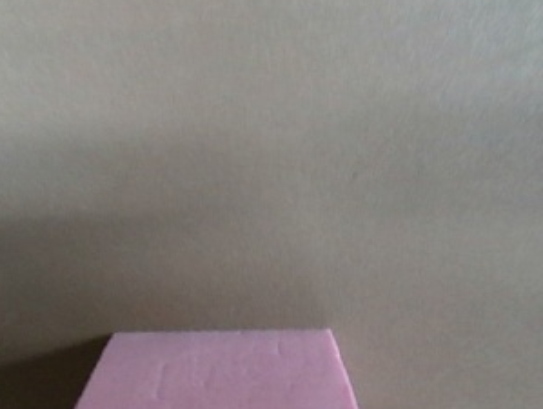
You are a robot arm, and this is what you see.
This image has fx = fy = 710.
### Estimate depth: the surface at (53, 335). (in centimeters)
19.1 centimeters.

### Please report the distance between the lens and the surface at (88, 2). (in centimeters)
17.9 centimeters.

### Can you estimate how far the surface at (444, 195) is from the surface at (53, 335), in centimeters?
11.3 centimeters.

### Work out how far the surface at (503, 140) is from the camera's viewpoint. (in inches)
7.4 inches.

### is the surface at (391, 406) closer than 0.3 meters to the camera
Yes.

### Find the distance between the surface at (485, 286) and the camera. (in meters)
0.193 meters.

